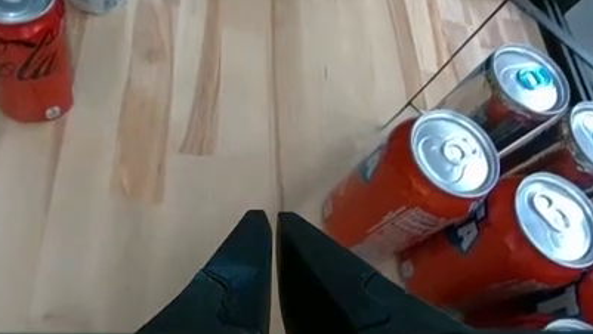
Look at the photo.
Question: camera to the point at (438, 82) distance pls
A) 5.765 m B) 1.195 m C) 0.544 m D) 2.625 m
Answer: C) 0.544 m

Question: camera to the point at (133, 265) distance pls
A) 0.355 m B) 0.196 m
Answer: A) 0.355 m

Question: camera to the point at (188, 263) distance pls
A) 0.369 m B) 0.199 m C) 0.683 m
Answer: A) 0.369 m

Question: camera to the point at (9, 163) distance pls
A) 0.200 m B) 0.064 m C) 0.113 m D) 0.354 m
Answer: D) 0.354 m

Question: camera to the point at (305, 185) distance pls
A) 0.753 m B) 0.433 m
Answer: B) 0.433 m

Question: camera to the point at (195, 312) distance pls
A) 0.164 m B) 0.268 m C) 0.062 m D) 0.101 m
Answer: C) 0.062 m

